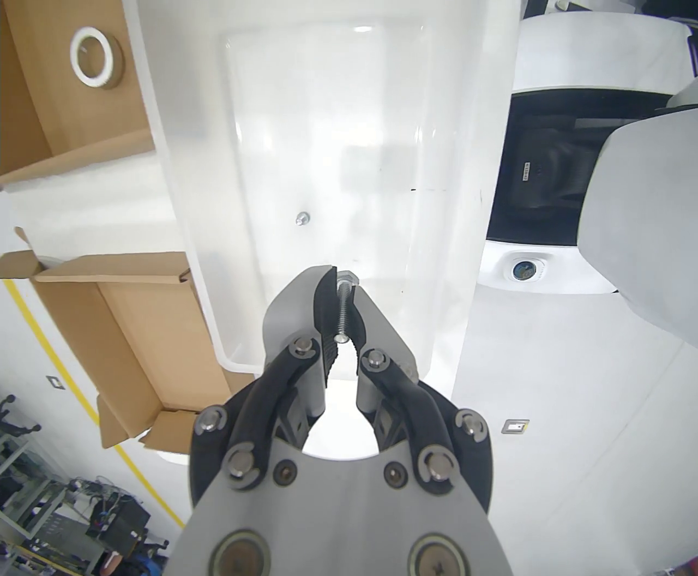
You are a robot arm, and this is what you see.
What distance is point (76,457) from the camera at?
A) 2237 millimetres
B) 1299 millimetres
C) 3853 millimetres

A

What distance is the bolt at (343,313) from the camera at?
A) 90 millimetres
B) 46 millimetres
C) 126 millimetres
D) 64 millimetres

C

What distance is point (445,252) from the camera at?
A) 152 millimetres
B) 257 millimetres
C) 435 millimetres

B

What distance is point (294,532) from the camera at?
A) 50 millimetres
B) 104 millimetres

A

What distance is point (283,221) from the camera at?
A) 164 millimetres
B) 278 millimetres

B

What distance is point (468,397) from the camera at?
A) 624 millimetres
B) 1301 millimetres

B

